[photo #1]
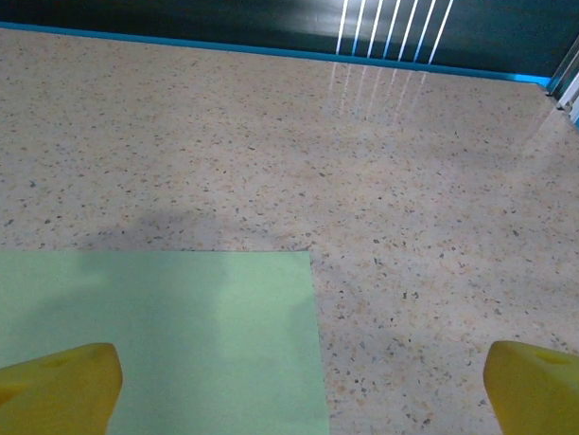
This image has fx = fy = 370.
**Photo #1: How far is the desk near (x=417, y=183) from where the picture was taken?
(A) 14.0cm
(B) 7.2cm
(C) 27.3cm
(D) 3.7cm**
C

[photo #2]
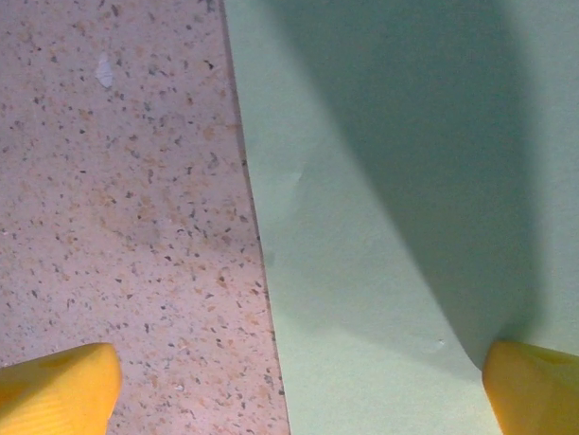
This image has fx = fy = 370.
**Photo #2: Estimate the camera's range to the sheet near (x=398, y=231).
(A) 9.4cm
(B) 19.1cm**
A

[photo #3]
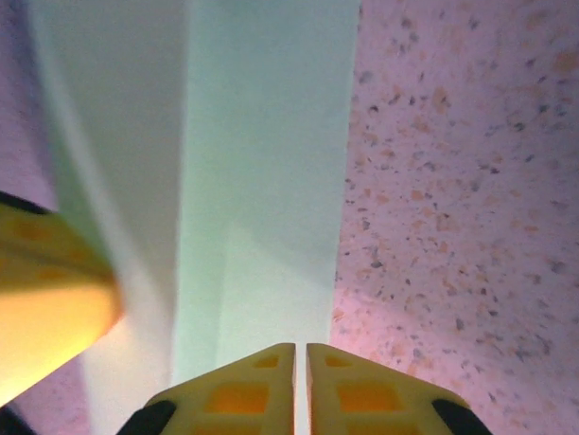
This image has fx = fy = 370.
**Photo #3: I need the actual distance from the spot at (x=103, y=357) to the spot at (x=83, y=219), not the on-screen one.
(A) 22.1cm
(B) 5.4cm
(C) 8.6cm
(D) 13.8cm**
C

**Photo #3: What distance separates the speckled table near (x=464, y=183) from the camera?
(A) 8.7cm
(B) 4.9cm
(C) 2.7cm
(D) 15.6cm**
A

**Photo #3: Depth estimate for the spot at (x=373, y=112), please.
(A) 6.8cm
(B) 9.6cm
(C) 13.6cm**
B

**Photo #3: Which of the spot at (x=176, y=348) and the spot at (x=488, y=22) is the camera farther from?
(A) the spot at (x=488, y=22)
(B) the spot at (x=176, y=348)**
B

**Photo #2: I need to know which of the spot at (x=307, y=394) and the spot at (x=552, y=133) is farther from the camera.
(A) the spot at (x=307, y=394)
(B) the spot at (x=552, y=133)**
A

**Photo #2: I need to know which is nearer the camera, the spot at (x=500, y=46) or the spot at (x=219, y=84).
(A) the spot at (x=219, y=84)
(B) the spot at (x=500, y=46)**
B

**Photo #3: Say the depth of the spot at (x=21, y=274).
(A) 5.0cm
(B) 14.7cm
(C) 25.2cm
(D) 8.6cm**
D

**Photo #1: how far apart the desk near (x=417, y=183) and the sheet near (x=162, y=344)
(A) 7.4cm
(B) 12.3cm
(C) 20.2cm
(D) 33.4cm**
C

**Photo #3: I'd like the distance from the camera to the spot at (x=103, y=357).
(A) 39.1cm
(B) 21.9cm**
B

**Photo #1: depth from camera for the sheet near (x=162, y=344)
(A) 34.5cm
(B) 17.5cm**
B

